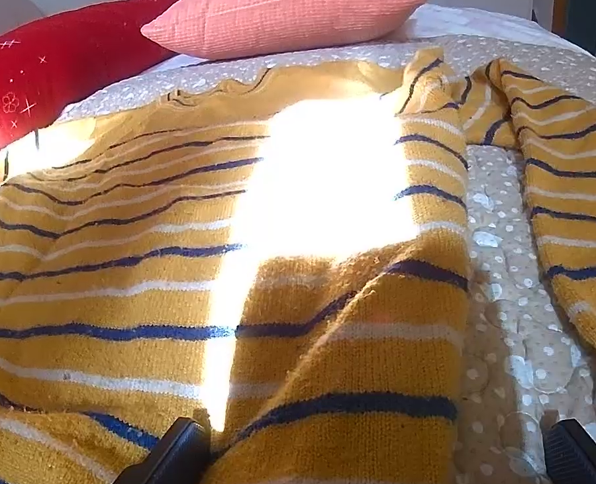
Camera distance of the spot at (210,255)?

Close to 16 cm.

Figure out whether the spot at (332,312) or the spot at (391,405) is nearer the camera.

Looks like the spot at (391,405).

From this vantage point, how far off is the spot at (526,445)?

The spot at (526,445) sits about 8 cm away.

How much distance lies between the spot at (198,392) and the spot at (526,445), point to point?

Around 9 cm.

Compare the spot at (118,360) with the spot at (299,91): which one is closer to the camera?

The spot at (118,360) is the nearer one.

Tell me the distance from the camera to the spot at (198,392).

11 cm.

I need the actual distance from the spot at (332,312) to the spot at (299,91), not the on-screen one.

My estimate is 27 cm.

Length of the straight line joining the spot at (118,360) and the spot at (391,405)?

Somewhere around 9 cm.

